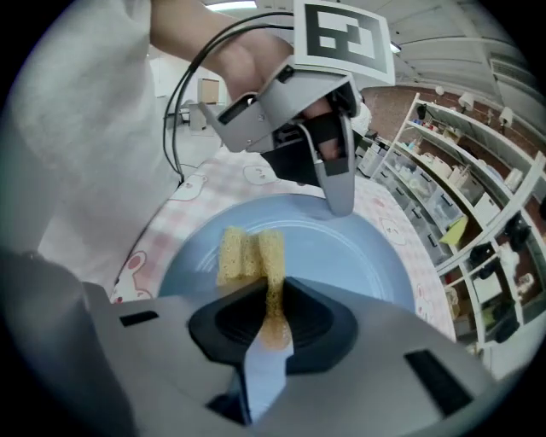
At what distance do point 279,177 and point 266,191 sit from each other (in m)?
0.080

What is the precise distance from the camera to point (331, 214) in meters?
0.135

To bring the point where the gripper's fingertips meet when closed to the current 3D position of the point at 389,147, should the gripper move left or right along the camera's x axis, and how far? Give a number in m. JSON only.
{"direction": "right", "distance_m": 2.239}

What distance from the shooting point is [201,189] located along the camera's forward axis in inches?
7.85

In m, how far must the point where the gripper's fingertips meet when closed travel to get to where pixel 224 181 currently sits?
0.192

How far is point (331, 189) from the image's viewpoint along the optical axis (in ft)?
0.364

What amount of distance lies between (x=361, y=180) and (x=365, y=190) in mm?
65

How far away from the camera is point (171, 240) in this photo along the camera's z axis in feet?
0.433

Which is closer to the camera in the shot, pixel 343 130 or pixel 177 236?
pixel 343 130

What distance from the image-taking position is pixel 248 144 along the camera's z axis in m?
0.098

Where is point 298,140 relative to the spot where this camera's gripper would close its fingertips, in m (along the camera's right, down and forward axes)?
(0.027, -0.129, 0.013)

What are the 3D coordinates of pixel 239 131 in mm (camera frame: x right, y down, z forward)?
(-32, -68, 91)

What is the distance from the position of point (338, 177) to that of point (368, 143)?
378.3 cm

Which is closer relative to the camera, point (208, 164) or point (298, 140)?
point (298, 140)

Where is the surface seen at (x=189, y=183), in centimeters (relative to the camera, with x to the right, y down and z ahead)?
(-15.9, -5.7, 20.0)

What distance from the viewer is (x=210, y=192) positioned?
0.201 metres

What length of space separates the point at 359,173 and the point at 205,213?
3266 mm

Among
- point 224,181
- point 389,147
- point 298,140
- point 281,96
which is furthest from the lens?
point 389,147

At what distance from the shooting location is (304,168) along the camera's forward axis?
14.0 centimetres

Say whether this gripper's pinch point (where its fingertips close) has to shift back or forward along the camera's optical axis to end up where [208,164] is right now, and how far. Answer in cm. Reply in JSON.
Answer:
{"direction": "forward", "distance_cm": 14.4}

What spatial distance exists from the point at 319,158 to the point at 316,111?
0.121 feet

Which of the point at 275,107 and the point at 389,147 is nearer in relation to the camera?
the point at 275,107

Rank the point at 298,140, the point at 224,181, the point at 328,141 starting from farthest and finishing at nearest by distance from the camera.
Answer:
the point at 224,181
the point at 298,140
the point at 328,141

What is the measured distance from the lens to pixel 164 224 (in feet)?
0.463

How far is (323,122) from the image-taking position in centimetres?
8.2

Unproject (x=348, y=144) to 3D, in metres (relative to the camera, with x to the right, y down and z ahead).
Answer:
(0.053, -0.053, 0.083)

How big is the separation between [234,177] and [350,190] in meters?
0.209
